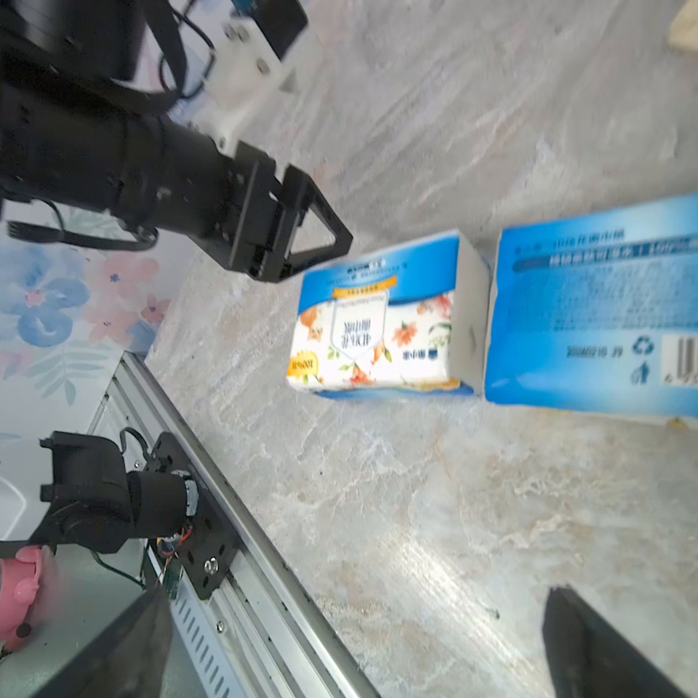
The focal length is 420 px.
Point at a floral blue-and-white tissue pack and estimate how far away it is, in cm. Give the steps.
Pixel: (680, 307)
Endpoints: (673, 198), (673, 418)
Apparent size = 418 - 198 = 220 px
Actual size ≈ 9.4 cm
Depth = focal length × actual size / apparent size = 420 × 9.4 / 220 = 17.9 cm
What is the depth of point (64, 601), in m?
0.58
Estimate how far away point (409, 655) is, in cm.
28.1
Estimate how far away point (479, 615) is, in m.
0.26
